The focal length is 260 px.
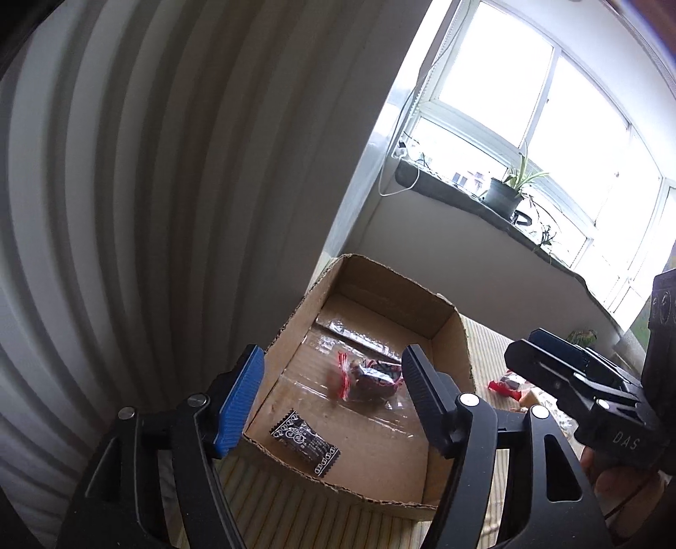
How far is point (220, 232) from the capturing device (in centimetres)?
19.8

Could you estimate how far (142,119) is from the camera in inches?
4.29

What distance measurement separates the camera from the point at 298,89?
0.13m

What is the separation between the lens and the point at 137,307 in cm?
19.2

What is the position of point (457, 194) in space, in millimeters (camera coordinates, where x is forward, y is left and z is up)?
(706, -383, 268)

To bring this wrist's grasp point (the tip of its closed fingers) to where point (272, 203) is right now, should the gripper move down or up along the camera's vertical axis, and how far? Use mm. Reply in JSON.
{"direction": "up", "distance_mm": 90}

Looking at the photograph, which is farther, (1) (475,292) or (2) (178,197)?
(1) (475,292)

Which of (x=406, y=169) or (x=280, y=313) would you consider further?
(x=406, y=169)

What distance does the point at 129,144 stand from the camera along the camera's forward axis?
111 mm

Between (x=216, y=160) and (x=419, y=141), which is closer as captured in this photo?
(x=216, y=160)

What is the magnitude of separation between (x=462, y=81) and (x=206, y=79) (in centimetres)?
160.6

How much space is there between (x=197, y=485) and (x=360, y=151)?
0.17m

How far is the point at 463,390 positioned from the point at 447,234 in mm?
658

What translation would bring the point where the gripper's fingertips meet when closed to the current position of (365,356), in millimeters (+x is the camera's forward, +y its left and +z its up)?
(134, -34, -44)

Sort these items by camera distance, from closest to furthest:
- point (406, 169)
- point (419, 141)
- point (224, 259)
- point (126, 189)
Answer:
point (126, 189), point (224, 259), point (406, 169), point (419, 141)

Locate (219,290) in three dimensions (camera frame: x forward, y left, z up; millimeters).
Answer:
(229, 107, -9)

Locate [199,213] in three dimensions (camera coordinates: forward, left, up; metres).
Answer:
(0.195, 0.114, 0.058)

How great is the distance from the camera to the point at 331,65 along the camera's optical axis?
4.78 inches

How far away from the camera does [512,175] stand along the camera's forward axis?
0.72 meters

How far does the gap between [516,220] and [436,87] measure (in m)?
0.87

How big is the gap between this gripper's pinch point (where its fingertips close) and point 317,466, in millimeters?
96

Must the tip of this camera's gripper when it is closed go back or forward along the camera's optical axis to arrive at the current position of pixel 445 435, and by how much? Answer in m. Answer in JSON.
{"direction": "back", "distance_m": 0.067}

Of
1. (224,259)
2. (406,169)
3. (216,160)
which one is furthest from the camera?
(406,169)

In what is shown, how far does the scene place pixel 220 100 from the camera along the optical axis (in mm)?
146

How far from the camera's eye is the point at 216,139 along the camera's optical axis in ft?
0.53

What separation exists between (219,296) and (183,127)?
0.15 metres

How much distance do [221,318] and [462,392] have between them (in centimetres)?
24.7
